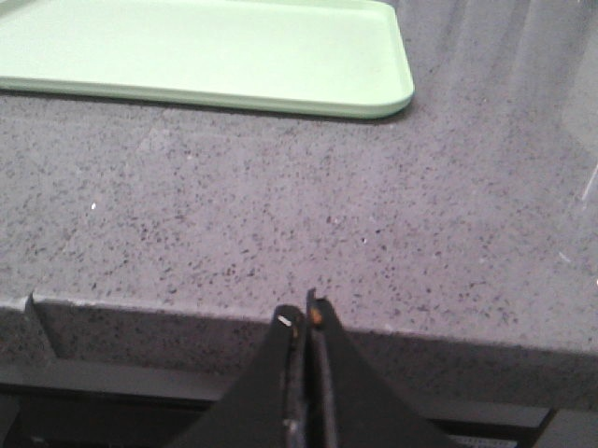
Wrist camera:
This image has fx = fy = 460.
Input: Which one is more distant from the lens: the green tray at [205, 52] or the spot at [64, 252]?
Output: the green tray at [205, 52]
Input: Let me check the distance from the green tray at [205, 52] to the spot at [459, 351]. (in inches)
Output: ~12.0 in
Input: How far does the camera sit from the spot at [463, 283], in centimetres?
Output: ~18.8 cm
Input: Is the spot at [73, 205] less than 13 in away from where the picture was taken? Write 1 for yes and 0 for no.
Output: 1
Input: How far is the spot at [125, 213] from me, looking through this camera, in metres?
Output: ~0.215 m
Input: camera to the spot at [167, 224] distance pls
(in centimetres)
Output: ~21.0 cm
